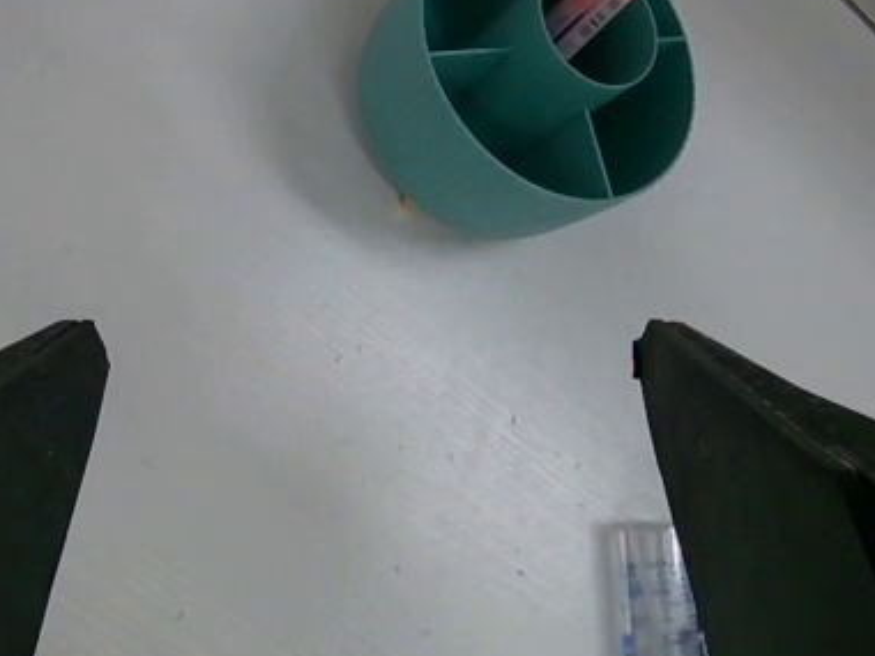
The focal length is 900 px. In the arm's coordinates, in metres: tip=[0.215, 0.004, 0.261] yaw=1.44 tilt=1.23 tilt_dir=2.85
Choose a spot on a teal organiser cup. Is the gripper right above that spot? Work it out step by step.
Teal organiser cup: pixel (514, 139)
Where the gripper would land: (138, 452)
Offset right in the picture ≈ 0.152 m
Offset up in the picture ≈ 0.146 m
Picture right, in the arm's axes = (cos(yaw), sin(yaw)) = (cos(1.44), sin(1.44)) = (0.130, 0.991)
Picture up, in the arm's axes = (-sin(yaw), cos(yaw)) = (-0.991, 0.130)
Move = offset right × picture right + offset up × picture up = 0.152 × (0.130, 0.991) + 0.146 × (-0.991, 0.130) = (-0.125, 0.170) m
Goal = tip + move = (0.215, 0.004) + (-0.125, 0.170) = (0.090, 0.174) m
Distance to move = √((-0.125)² + 0.170²) = 0.211 m
Lined up (within 0.02 m)? 0.211 ≥ 0.02, so no
